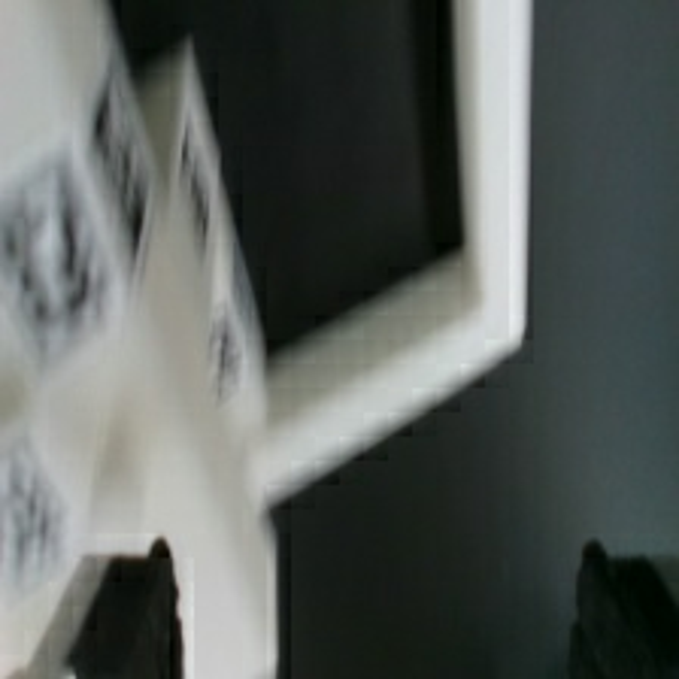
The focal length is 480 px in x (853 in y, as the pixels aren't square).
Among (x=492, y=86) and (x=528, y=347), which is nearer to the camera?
(x=492, y=86)

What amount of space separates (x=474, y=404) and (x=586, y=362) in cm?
7.4

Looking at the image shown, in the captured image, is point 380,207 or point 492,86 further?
point 380,207

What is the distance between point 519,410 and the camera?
1.021 feet

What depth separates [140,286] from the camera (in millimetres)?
129

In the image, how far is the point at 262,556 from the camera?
19.5 cm

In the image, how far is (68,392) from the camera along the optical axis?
0.432ft

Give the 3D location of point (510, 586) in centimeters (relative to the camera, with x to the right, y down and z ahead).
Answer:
(13.1, 11.2, 37.8)

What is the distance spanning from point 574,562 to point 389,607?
151 millimetres

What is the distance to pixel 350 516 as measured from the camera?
0.318 m

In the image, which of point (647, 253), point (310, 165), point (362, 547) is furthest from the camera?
point (362, 547)

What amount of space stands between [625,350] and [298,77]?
234 mm

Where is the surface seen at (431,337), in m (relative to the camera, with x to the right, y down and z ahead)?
(0.044, 0.001, 0.242)

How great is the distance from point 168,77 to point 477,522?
260 mm

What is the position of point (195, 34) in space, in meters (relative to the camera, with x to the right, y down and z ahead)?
(-0.062, -0.070, 0.199)

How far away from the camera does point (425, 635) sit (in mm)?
382

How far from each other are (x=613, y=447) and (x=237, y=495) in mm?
281

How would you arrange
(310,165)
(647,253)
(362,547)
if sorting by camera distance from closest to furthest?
(310,165), (647,253), (362,547)

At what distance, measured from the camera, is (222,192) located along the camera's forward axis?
0.737 feet

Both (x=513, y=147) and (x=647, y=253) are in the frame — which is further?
(x=647, y=253)

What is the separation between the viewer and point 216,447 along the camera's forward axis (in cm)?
16.8

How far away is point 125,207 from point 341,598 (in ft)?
0.852

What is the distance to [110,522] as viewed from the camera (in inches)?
5.17
